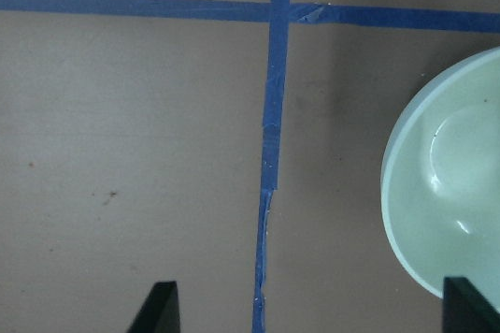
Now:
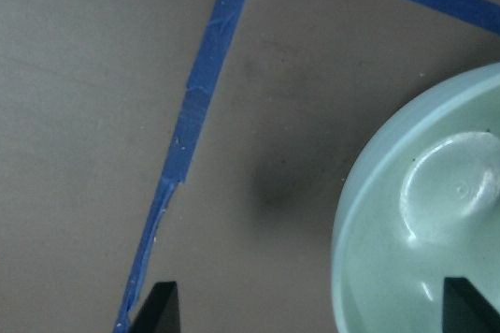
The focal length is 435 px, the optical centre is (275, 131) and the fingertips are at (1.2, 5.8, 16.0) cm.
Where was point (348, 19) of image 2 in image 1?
[358, 52]
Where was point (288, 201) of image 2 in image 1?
[350, 186]
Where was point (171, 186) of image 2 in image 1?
[269, 193]
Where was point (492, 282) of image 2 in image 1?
out of view
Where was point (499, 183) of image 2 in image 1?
out of view
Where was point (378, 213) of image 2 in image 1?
[412, 180]
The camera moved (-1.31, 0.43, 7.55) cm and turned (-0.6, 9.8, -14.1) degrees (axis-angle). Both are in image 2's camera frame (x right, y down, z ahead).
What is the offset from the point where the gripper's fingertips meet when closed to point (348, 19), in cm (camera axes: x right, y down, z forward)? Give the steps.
In image 1: (358, 52)
Lens distortion: small
Without the rotation = (358, 52) rotated by (0.6, -9.8, 14.1) degrees = (300, 62)
Parallax in x = 300 - 348 = -48 px
Pixels from centre = 300 - 275 = 25 px
Depth = (focal length × move right - pixels from centre × move ahead) / parallax = (435 × (-1.31) - 25 × 7.55) / (-48) = (-569.85 - 188.75) / (-48) = -758.6 / (-48) = 15.8 cm
Right of the camera = (x - centre x) × depth / focal length = (348 - 275) × 15.8 / 435 = 2.7 cm
Down from the camera = (y - centre y) × depth / focal length = (19 - 131) × 15.8 / 435 = -4.1 cm
Offset = (right, down, depth) - fingertips = (2.7, -4.1, 15.8) - (1.2, 5.8, 16.0) = (1.5, -9.9, -0.2) cm
Would closing now pinch that exact spot? no
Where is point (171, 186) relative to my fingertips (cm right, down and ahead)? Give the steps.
In image 1: (269, 193)
Lens distortion: small
Without the rotation = (269, 193) rotated by (0.6, -9.8, 14.1) degrees = (180, 177)
Parallax in x = 180 - 171 = 9 px, too small to triangulate
Estimated depth ≈ 18.0 cm
Right of the camera = (x - centre x) × depth / focal length = (171 - 275) × 18.0 / 435 = -4.3 cm
Down from the camera = (y - centre y) × depth / focal length = (186 - 131) × 18.0 / 435 = 2.3 cm
Offset = (right, down, depth) - fingertips = (-4.3, 2.3, 18.0) - (1.2, 5.8, 16.0) = (-5.5, -3.5, 2.0) cm
Would closing now pinch that exact spot? no
